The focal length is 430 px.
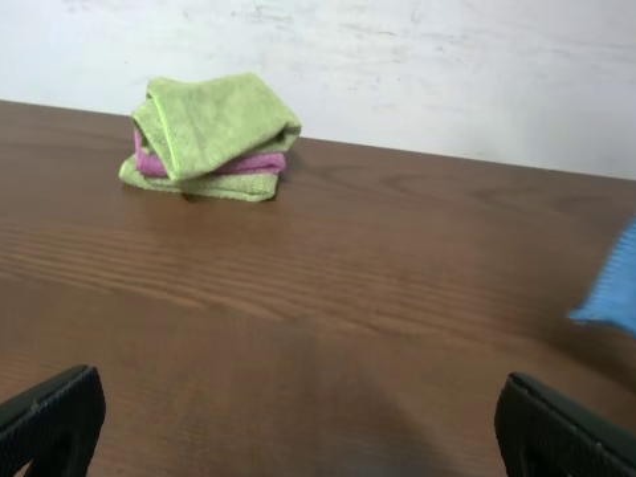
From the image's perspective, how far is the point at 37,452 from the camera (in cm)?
7.1

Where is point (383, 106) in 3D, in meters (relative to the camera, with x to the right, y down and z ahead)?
(0.093, -0.189, 0.621)

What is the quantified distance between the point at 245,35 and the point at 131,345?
458 mm

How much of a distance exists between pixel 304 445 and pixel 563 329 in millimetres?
237

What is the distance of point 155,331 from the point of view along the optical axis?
1.010 ft

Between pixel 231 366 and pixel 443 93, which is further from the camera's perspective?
pixel 443 93

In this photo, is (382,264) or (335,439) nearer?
(335,439)

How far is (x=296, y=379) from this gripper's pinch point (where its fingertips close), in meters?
0.203

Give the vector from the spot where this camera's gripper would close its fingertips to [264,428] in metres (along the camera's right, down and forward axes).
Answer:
(-0.027, 0.081, 0.162)

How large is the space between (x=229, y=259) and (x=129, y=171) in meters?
0.168

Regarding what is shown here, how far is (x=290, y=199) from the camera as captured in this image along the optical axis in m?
0.478

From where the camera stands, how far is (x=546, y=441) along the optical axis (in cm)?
7.9

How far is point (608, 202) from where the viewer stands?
1.820ft

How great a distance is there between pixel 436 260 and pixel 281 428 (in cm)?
22.7

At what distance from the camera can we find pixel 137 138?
17.21 inches

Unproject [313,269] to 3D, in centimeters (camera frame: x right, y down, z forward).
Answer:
(-0.5, 2.8, 38.5)

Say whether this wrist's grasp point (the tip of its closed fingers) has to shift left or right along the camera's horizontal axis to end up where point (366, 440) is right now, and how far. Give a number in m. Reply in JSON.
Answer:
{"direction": "right", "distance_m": 0.034}

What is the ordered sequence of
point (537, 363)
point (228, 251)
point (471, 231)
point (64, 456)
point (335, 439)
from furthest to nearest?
point (471, 231) → point (228, 251) → point (537, 363) → point (335, 439) → point (64, 456)

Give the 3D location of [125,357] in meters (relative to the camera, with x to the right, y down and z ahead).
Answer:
(-0.132, 0.081, 0.286)

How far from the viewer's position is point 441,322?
34.8 cm

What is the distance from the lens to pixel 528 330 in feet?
1.153

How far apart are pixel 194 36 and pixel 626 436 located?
2.122 feet

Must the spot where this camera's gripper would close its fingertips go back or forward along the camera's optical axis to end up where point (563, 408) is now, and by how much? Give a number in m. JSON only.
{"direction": "back", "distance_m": 0.018}

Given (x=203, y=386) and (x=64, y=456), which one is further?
(x=203, y=386)

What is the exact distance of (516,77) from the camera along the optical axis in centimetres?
58.5

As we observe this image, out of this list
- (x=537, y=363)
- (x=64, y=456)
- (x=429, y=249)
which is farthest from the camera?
(x=429, y=249)

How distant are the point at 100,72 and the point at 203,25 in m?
0.179
